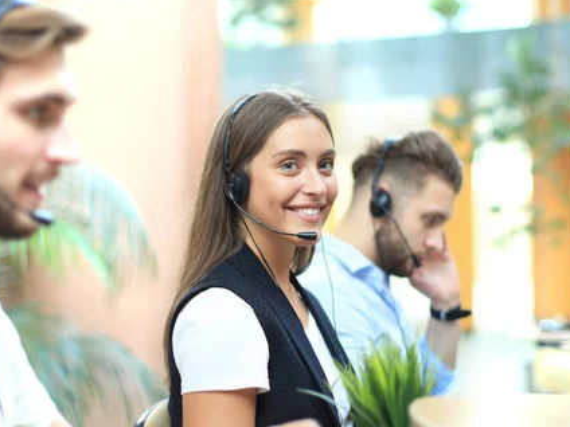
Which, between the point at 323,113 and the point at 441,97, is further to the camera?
the point at 441,97

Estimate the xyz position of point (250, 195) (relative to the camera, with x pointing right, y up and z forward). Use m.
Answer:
(-0.06, 0.03, 1.86)

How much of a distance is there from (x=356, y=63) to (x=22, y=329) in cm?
791

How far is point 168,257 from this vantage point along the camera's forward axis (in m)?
4.35

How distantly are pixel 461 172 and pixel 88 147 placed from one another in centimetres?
176

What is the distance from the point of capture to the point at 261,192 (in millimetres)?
1845

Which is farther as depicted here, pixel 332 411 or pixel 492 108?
pixel 492 108

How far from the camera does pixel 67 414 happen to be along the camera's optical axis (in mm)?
2928

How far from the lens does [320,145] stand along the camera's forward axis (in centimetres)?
186

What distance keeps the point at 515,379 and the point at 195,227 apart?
6678mm

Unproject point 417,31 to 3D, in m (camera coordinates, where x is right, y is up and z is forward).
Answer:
(1.41, 1.94, 10.45)

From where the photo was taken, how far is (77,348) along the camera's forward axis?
317cm

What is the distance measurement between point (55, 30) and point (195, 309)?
2.07 ft

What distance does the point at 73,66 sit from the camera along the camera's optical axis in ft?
13.1

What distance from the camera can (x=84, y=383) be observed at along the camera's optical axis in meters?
3.14

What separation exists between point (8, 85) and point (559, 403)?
2.89 ft

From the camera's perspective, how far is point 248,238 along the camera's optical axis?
1857 millimetres

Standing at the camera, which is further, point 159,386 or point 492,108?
point 492,108

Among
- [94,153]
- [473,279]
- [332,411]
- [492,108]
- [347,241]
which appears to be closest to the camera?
[332,411]

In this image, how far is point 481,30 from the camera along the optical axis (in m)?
10.2

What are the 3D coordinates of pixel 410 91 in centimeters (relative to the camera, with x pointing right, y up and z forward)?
(133, 129, 1037)

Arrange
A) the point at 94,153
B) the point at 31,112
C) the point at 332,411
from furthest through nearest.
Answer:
the point at 94,153
the point at 332,411
the point at 31,112

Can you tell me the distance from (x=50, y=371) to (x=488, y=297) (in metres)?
10.6
